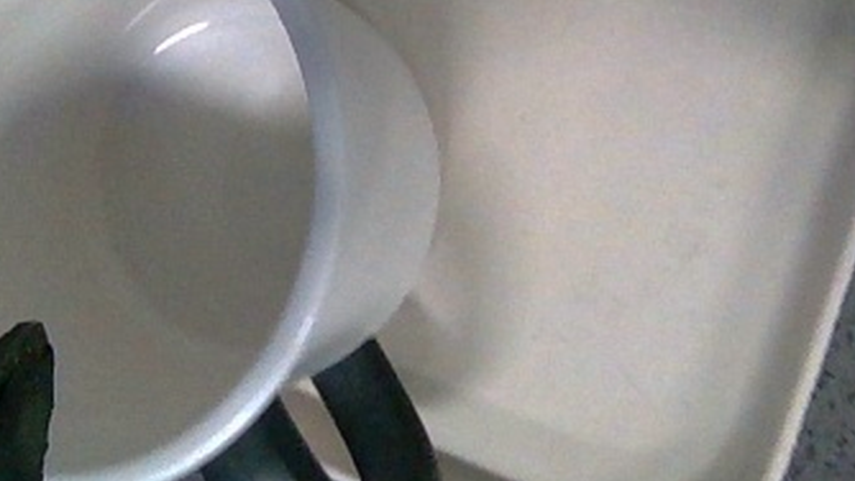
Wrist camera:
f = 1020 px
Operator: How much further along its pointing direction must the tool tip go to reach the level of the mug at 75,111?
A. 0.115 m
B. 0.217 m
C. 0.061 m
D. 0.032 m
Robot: A
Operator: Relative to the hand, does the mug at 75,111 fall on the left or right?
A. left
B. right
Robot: A
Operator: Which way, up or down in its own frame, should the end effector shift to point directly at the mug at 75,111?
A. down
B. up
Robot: A
